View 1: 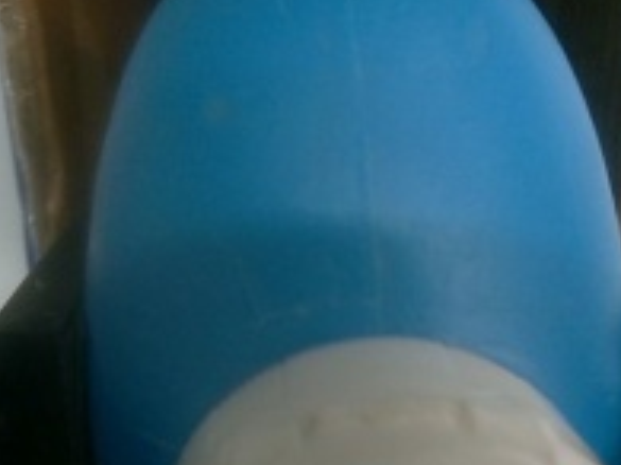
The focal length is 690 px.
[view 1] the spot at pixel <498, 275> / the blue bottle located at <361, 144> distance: 1.9 centimeters
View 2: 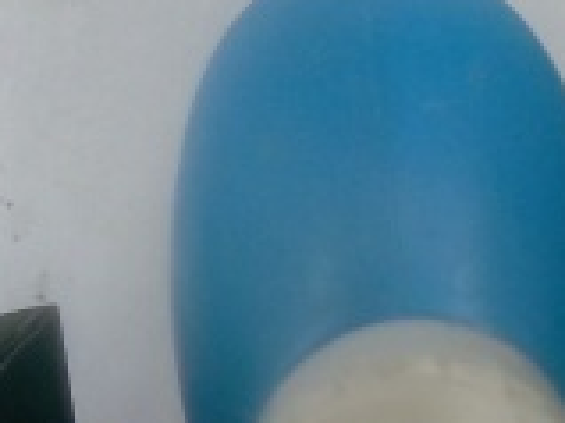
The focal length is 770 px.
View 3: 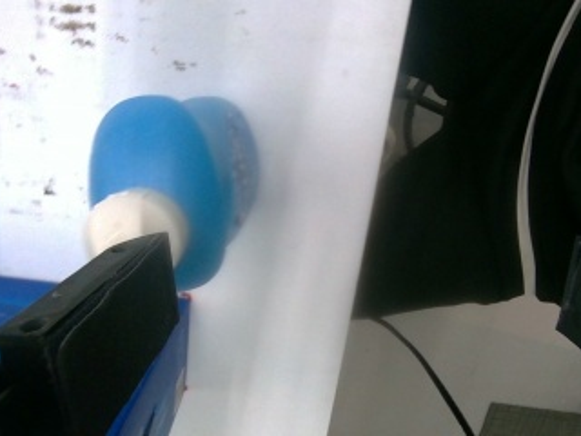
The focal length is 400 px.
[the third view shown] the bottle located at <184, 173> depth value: 15.7 centimeters
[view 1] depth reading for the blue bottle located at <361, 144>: 6.9 centimeters
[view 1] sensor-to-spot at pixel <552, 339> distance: 7.2 centimeters
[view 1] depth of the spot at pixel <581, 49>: 12.2 centimeters
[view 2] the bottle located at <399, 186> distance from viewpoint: 7.8 centimeters
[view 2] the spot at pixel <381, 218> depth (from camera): 7.7 centimeters
